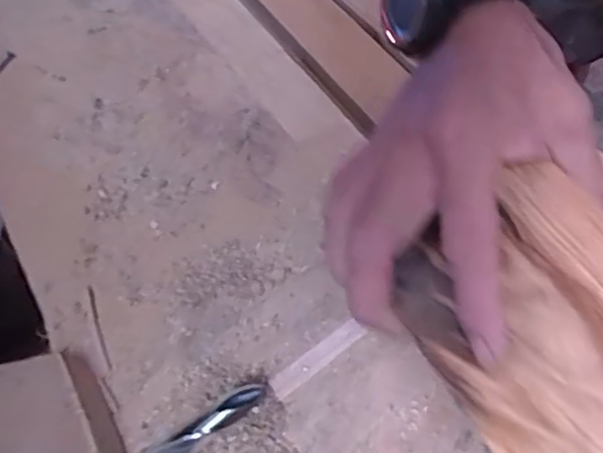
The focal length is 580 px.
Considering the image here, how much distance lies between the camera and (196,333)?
417mm

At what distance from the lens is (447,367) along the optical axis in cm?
24.8

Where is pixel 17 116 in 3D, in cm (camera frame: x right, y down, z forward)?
(-23.4, -9.7, 53.9)

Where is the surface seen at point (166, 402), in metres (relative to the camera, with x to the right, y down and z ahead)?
(-0.077, 0.104, 0.396)

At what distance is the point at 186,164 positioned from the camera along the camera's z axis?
480 millimetres

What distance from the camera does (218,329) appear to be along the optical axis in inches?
16.22

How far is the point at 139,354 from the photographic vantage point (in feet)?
1.378

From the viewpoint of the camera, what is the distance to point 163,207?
1.534 feet

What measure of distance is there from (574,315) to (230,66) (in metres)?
0.375

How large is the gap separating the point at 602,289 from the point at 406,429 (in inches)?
6.66

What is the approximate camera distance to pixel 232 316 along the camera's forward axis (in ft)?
1.378

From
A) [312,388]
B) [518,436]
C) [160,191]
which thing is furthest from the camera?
[160,191]

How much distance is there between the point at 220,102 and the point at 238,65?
4.2 centimetres

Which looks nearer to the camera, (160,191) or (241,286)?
(241,286)

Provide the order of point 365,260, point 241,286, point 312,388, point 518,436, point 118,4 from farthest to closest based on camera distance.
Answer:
point 118,4 > point 241,286 > point 312,388 > point 365,260 > point 518,436

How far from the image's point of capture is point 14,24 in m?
0.584

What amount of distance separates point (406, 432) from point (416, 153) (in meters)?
0.187

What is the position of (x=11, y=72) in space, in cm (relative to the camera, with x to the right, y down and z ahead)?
(-25.2, -14.1, 56.2)

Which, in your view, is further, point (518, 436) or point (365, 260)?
point (365, 260)

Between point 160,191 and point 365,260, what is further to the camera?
point 160,191

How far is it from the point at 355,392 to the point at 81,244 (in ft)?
0.765

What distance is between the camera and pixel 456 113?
0.775 feet
